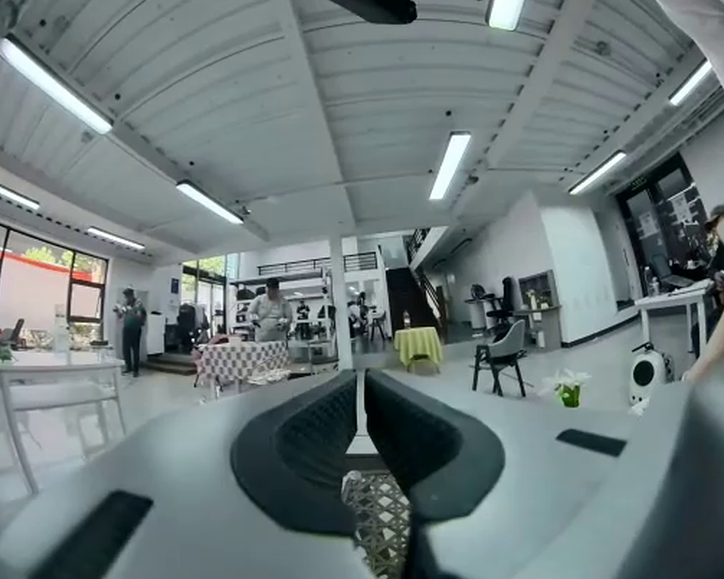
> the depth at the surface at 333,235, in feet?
about 13.5 feet
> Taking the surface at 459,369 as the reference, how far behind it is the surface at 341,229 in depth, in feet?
about 3.4 feet
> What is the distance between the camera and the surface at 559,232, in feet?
about 9.3 feet
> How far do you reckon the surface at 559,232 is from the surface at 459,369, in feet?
about 9.3 feet
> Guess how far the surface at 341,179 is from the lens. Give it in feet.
about 8.2 feet
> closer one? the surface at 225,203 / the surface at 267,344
the surface at 267,344
